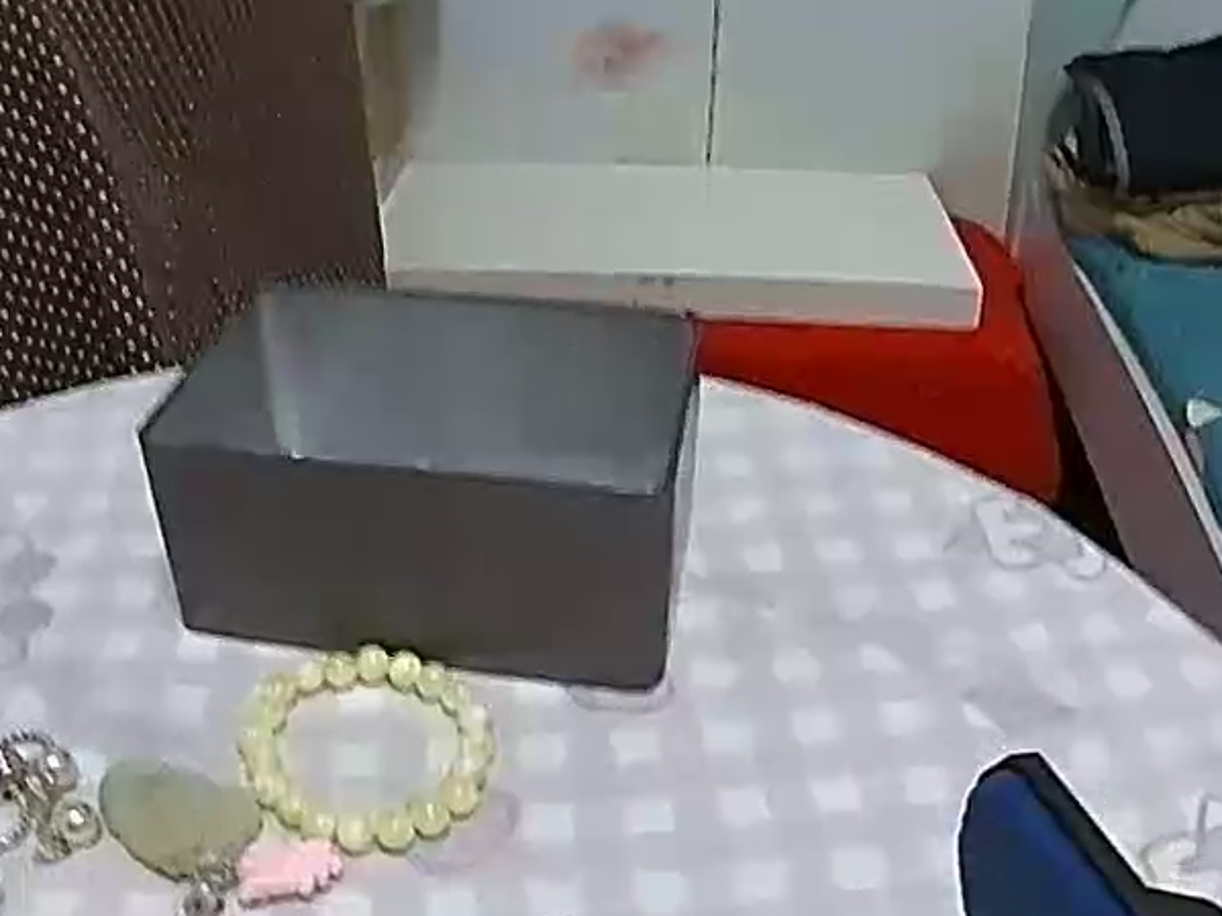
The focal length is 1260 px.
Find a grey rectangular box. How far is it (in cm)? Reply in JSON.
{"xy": [429, 490], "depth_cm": 31.5}
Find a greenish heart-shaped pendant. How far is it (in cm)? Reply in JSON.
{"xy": [174, 821], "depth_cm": 29.6}
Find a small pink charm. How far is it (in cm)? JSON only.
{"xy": [290, 872], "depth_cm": 28.5}
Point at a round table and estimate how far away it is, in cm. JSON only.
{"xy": [859, 821], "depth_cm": 29.1}
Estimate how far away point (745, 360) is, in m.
1.215
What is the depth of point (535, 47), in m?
1.439
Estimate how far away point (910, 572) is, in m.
0.368
